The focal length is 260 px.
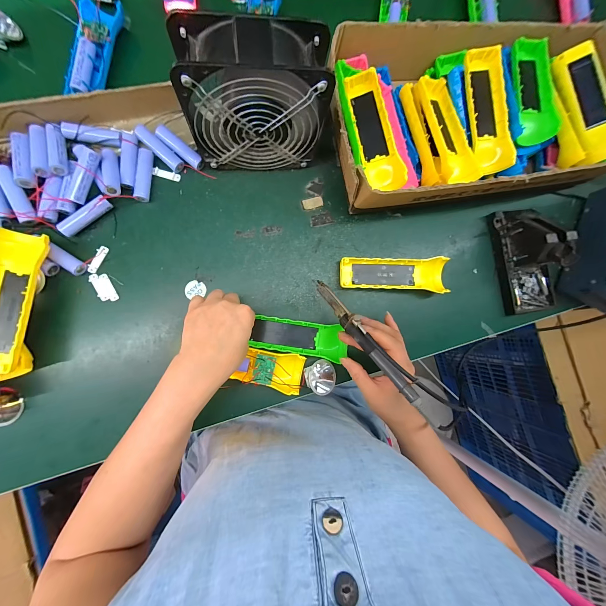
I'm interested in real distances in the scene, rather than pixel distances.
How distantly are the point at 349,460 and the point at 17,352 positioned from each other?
37.1 centimetres

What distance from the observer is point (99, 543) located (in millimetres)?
213

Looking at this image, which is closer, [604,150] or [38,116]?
[38,116]

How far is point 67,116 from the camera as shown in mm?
316

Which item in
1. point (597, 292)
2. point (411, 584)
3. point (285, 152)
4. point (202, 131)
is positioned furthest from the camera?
point (597, 292)

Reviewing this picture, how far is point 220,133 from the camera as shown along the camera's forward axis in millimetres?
287

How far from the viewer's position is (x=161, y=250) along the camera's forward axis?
347 mm

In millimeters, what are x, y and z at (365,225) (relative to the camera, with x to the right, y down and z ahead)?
(92, -115, 384)

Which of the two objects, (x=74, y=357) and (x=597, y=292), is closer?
(x=74, y=357)

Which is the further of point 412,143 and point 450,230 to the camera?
point 450,230

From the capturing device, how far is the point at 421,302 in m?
0.388

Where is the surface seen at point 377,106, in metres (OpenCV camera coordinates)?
(0.095, -0.252, 0.330)

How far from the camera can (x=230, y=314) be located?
0.263 m

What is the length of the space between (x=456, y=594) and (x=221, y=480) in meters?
0.168

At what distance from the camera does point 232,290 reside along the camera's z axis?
355 millimetres

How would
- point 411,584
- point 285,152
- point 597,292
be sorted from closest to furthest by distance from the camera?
point 411,584, point 285,152, point 597,292

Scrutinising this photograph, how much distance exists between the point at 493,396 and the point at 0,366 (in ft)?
3.869

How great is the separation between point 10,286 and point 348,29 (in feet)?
1.658

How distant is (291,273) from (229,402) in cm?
19.8

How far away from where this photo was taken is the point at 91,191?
330mm

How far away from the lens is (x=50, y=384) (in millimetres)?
326

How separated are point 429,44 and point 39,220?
55.7cm

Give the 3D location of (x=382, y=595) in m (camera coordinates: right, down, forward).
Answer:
(0.047, 0.174, 0.153)
